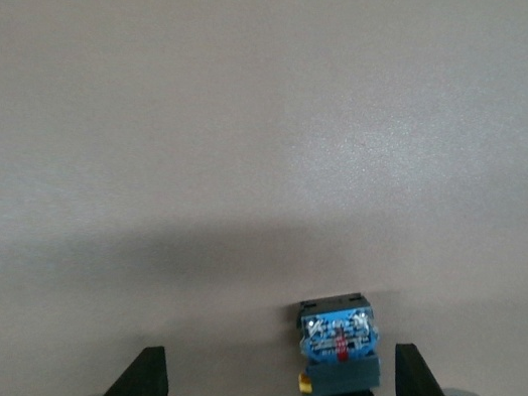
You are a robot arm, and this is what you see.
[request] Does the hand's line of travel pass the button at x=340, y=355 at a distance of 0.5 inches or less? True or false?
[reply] False.
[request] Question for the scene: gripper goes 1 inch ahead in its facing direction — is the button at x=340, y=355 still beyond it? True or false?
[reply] False.
